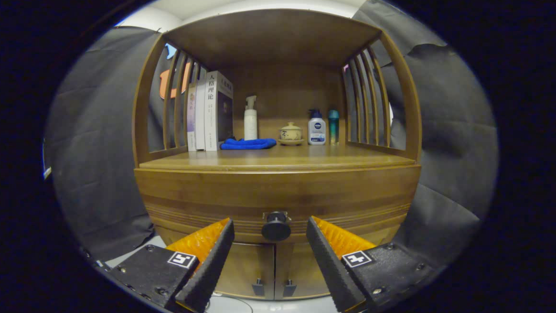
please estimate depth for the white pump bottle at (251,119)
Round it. 48 cm
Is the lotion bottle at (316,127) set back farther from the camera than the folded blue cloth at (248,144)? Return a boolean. true
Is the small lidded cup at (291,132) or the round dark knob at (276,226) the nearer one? the round dark knob
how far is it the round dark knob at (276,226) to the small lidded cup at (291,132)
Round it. 35 cm
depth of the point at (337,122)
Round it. 51 cm
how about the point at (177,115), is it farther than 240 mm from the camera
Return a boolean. true
